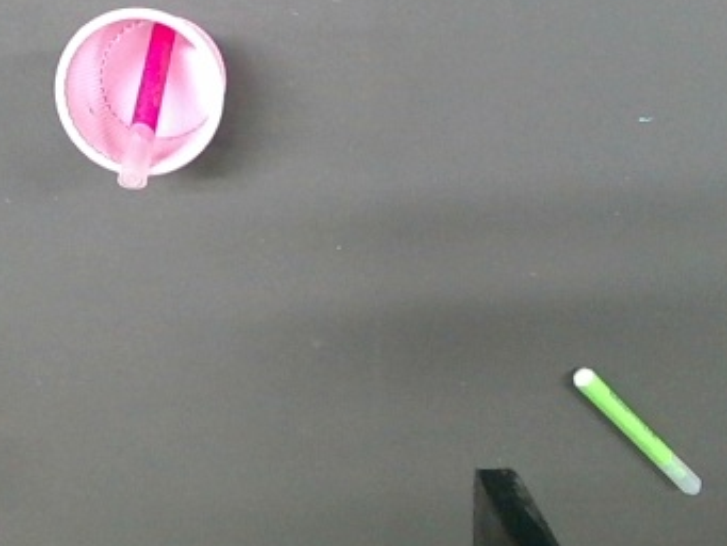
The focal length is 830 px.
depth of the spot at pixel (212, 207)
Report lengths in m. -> 0.551m
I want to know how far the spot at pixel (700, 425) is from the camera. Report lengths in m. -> 0.642m
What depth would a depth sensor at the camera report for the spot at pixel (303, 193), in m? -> 0.555m
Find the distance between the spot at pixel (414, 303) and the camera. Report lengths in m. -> 0.588m
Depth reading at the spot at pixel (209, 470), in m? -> 0.611m
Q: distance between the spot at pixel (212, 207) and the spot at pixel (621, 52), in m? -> 0.290m
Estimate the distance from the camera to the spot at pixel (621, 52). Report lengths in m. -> 0.550m
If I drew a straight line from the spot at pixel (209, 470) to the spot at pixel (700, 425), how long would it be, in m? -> 0.364m
